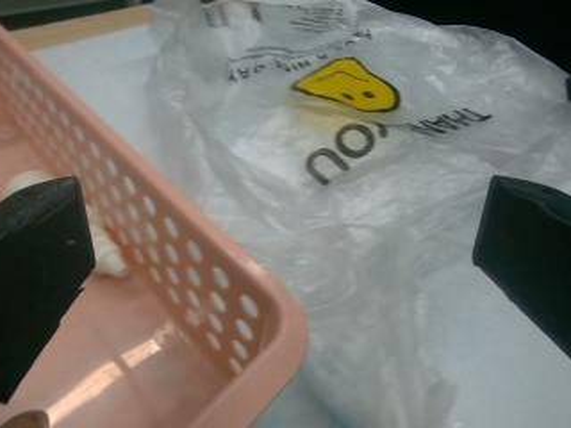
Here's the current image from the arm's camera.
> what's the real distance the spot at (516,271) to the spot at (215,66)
357 mm
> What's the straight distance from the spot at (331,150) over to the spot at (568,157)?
218 mm
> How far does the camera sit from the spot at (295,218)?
256 mm
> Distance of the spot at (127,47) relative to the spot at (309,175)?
248 mm
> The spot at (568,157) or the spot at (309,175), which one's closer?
the spot at (309,175)
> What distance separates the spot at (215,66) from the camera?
378 mm
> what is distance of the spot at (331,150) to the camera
309 mm
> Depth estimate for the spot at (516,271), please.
78 mm
